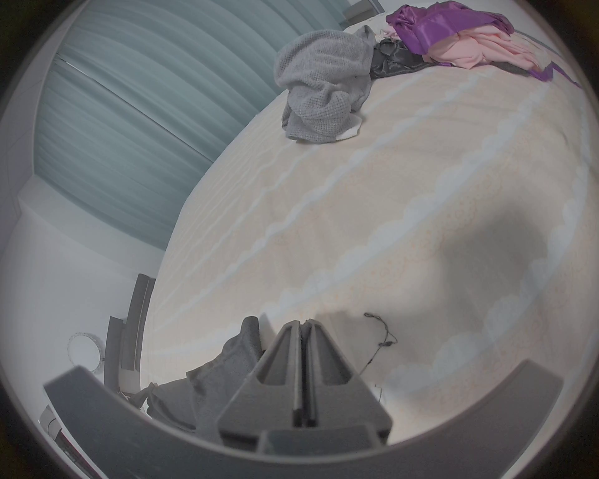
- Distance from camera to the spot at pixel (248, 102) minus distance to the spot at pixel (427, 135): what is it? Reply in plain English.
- By about 34.0 inches.
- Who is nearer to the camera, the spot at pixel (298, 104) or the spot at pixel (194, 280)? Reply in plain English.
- The spot at pixel (298, 104) is nearer the lens.
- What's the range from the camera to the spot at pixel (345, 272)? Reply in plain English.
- Around 4.1 inches.
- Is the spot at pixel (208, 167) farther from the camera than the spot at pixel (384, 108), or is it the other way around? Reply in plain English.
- The spot at pixel (208, 167) is further.
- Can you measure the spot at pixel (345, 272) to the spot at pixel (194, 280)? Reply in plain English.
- The distance is about 11.5 inches.
